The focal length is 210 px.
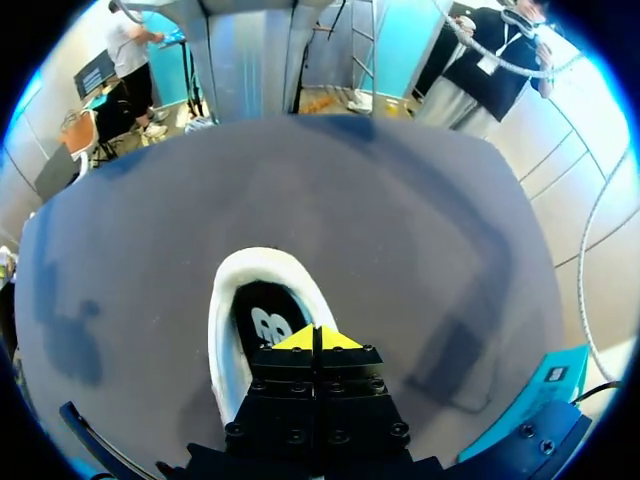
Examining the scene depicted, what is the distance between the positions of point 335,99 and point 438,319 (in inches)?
82.60

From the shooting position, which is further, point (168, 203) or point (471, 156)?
point (471, 156)

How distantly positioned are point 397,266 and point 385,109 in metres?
2.185

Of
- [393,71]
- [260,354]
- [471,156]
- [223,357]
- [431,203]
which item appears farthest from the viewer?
[393,71]

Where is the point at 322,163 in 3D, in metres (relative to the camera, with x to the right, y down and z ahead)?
(0.006, -0.119, 0.292)

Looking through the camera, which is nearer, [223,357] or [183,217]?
[223,357]

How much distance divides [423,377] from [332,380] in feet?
0.659

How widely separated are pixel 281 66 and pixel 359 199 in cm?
53.6

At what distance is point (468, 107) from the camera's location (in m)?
0.591

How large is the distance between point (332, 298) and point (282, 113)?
702 millimetres

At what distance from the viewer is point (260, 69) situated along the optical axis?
42.2cm

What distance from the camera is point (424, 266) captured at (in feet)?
0.824

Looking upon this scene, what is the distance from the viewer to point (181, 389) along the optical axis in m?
0.151

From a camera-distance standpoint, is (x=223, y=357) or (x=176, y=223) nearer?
(x=223, y=357)

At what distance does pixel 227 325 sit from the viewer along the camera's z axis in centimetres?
12.0

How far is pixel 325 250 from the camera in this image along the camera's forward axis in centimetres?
23.9

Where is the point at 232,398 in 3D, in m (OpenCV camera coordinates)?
(-0.058, 0.103, 0.106)

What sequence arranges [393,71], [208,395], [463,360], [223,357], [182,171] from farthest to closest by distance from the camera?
[393,71] > [182,171] > [463,360] > [208,395] > [223,357]

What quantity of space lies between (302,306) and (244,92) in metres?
0.640

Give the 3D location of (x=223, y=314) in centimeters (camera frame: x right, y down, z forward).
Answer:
(-5.8, 4.3, 11.6)

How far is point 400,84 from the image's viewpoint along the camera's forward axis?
6.040ft

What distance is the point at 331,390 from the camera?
0.064 m

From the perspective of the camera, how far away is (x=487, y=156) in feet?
1.409
